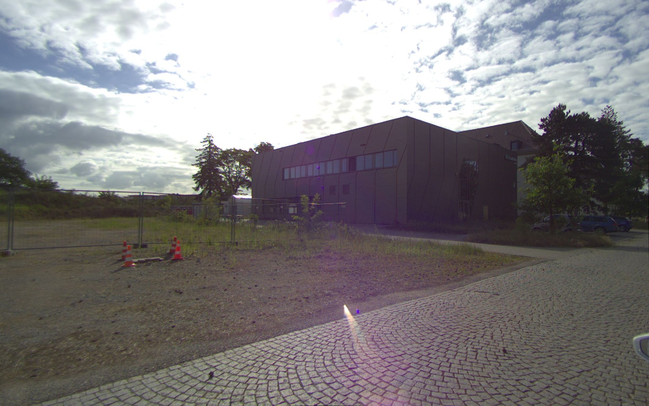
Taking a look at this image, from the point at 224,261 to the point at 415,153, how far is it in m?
26.8

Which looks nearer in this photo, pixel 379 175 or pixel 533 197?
pixel 533 197

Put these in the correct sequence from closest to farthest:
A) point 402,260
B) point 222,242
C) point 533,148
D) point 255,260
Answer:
point 255,260, point 402,260, point 222,242, point 533,148

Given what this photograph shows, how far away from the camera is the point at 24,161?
68.8m

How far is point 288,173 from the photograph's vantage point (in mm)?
45956

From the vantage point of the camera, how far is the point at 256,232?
1729 centimetres

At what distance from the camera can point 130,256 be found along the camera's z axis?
877 centimetres

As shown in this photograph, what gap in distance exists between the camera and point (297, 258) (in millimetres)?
9897

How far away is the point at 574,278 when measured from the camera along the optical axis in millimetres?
7394

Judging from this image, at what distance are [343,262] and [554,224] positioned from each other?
678 inches

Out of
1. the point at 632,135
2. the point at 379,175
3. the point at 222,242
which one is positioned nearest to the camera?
the point at 222,242

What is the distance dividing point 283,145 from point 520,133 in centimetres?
4618

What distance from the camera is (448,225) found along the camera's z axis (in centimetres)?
2368

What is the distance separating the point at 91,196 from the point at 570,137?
81140 millimetres

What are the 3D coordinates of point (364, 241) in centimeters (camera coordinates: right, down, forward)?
(167, 152, 1471)

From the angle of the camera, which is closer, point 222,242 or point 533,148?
point 222,242

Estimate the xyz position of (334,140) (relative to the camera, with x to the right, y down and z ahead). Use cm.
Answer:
(91, -729, 3872)

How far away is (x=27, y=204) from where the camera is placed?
46262 millimetres

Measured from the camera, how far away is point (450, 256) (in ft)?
35.3

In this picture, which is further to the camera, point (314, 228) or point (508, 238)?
point (314, 228)

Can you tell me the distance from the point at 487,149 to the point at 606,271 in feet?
126

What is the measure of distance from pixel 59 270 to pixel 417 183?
2957cm

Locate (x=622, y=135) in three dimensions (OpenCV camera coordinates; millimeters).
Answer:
(65634, -14925, 73838)
